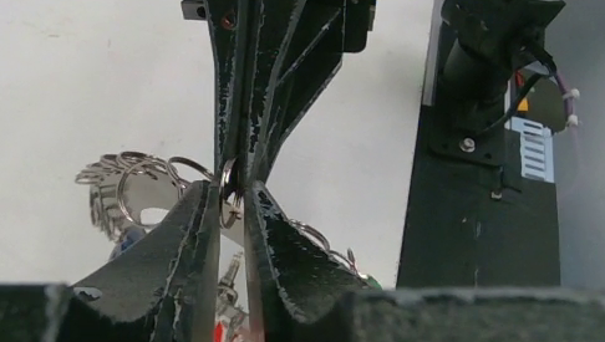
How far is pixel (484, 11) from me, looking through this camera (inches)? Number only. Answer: 18.5
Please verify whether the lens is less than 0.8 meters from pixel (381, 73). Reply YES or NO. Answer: YES
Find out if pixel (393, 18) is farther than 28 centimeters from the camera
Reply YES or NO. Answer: YES
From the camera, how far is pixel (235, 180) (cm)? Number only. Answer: 17.4
